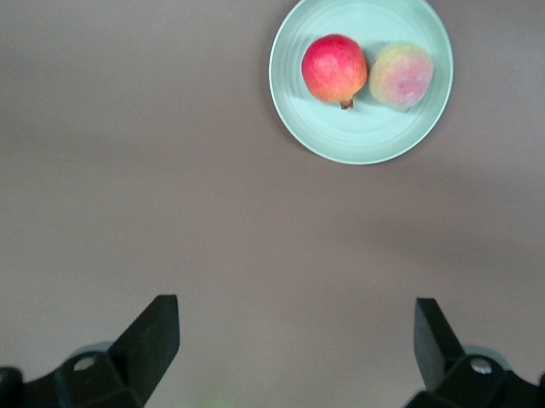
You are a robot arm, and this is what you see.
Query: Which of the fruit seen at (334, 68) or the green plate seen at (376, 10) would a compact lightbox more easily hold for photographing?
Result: the fruit
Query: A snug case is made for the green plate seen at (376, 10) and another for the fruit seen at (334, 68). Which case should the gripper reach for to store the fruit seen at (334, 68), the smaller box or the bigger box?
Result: the smaller box
